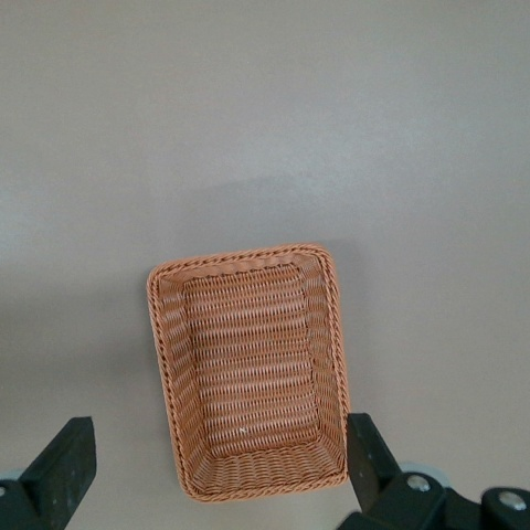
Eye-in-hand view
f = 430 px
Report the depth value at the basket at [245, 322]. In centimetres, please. ~60.6 cm
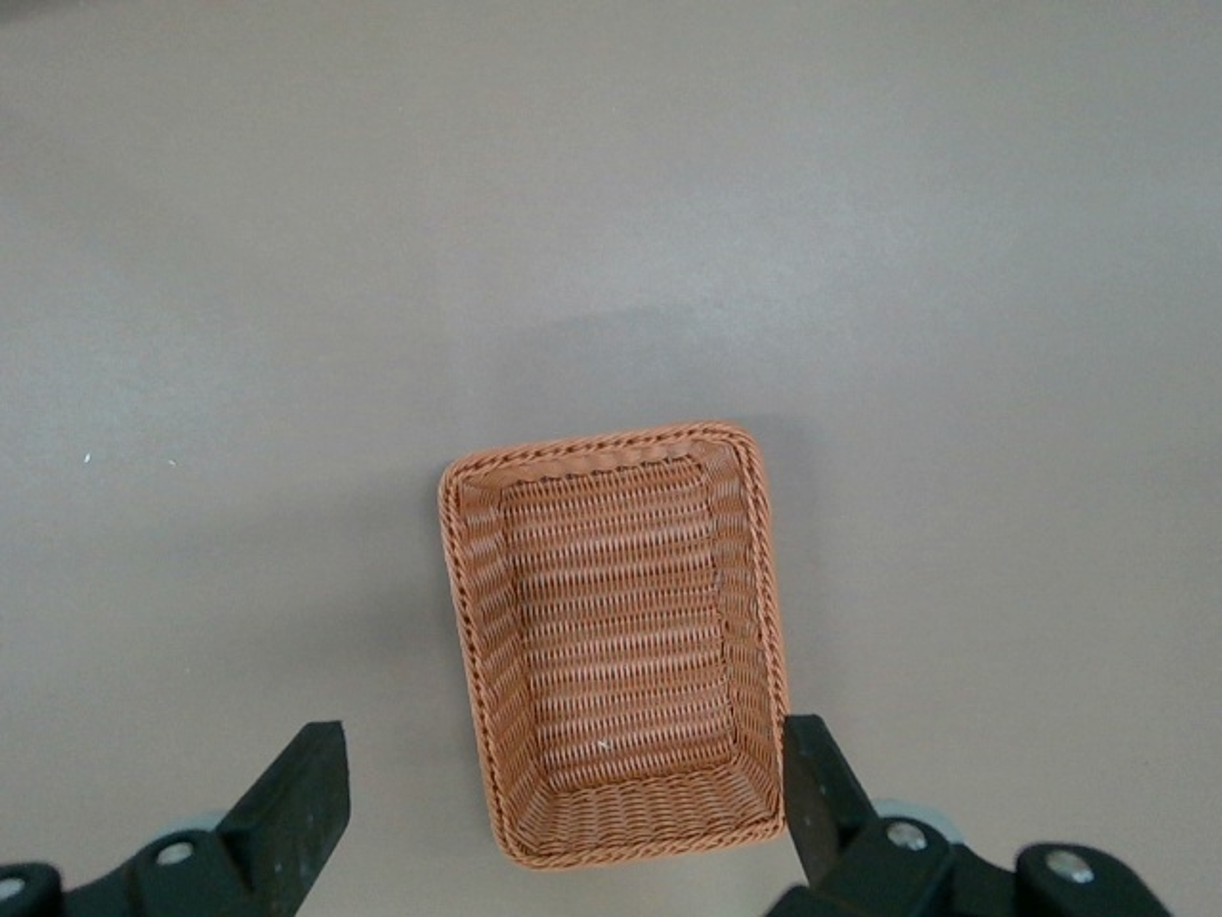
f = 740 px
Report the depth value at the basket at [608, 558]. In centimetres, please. ~60.7 cm
